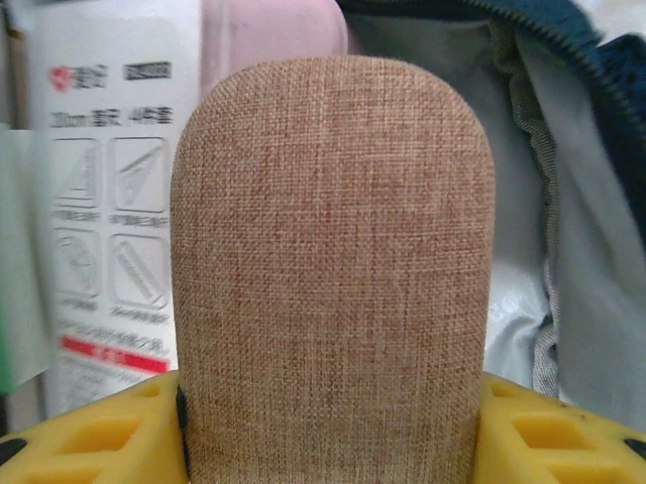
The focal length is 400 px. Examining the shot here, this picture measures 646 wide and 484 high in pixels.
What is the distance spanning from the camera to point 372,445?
68mm

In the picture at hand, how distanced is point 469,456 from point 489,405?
10mm

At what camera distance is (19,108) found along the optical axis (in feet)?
0.51

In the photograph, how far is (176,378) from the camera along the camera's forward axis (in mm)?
87

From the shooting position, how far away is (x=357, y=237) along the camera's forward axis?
6.4cm

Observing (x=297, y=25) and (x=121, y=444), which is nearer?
(x=121, y=444)

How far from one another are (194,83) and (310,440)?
101mm

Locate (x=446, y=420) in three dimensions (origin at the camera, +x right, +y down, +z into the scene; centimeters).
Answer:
(2.2, 3.0, 6.9)

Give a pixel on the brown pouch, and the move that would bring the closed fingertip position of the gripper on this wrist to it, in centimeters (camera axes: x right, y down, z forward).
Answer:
[333,271], offset (0.1, -3.1, -2.9)

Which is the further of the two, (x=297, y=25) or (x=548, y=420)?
(x=297, y=25)

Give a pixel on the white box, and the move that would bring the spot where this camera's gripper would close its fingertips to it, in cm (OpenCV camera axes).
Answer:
(111, 201), offset (-7.2, -5.1, 3.9)

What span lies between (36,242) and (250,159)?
129 millimetres

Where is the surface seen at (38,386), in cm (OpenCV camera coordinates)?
(-11.9, 5.9, 16.4)

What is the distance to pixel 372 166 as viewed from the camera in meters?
0.06

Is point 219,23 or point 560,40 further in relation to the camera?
point 219,23

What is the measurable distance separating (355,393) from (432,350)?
0.01 m

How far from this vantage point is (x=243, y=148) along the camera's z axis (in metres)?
0.07

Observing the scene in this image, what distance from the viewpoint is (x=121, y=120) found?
5.01 inches

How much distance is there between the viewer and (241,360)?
69 mm
